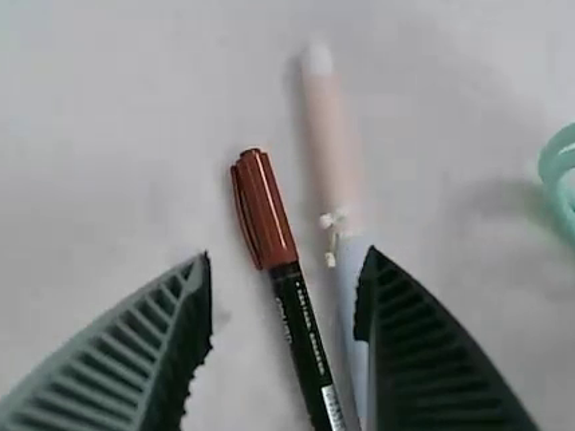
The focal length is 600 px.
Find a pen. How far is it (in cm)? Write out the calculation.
Position in the image: (333, 149)
Edge pixels: (330, 238), (365, 233)
Size in the image = √((365 − 330)² + (238 − 233)²) = 35 px
True size ≈ 1.3 cm
Depth = focal length × true size / size in the image = 600 × 1.3 / 35 = 22.3 cm
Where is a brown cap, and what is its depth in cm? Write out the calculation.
Position in the image: (262, 213)
Edge pixels: (243, 152), (276, 265)
Size in the image = √((276 − 243)² + (265 − 152)²) = 118 px
True size ≈ 4.1 cm
Depth = focal length × true size / size in the image = 600 × 4.1 / 118 = 20.8 cm
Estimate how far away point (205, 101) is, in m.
0.226
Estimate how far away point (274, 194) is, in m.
0.209
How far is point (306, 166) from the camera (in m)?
0.220
